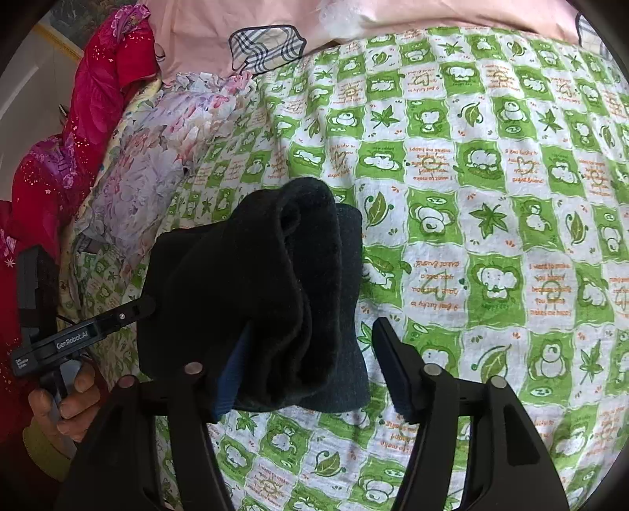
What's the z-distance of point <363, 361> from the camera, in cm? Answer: 12.7 cm
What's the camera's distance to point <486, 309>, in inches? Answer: 4.3 in
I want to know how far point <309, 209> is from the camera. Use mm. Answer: 112 mm
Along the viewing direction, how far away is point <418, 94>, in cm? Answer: 16.8 cm
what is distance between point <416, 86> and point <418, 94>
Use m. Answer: 0.011 m
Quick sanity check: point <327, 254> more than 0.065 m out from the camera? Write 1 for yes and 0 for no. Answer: 1
